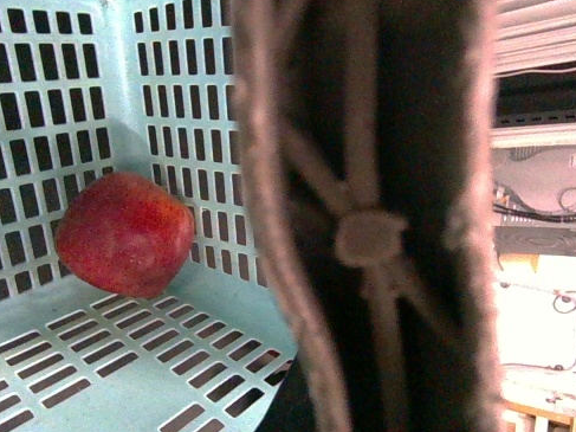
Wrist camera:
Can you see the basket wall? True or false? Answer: true
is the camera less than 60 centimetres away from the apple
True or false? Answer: true
